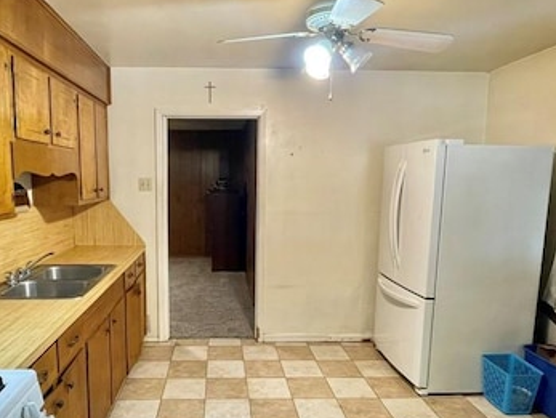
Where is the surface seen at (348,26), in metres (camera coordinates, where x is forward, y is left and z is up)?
(2.06, -0.30, 0.82)

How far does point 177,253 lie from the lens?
7538mm

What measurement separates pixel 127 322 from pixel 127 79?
6.57 feet

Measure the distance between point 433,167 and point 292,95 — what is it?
1363 mm

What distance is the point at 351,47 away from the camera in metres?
2.33

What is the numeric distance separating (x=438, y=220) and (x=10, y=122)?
2.56m

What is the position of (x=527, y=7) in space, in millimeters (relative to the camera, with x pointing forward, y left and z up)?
(2539, -1306, 1064)

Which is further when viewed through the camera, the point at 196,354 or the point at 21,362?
the point at 196,354

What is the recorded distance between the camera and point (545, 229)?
3.17 meters

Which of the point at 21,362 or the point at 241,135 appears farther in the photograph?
the point at 241,135

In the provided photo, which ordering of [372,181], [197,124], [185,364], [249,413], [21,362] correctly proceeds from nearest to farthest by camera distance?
1. [21,362]
2. [249,413]
3. [185,364]
4. [372,181]
5. [197,124]

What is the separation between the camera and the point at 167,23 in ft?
8.30

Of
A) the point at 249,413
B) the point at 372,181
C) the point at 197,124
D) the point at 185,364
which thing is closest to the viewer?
the point at 249,413

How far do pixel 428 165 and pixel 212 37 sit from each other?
1645 millimetres

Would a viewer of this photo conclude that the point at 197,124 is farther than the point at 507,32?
Yes

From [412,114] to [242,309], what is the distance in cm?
262

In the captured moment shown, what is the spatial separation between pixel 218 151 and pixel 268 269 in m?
4.10

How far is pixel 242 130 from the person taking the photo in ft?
22.7

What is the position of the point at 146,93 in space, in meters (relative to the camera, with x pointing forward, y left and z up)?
(3.55, 1.12, 0.96)

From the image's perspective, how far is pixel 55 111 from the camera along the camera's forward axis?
7.85ft

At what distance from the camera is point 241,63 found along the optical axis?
345 cm

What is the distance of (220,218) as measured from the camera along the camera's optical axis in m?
6.66

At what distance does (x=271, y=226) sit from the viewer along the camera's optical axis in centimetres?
377
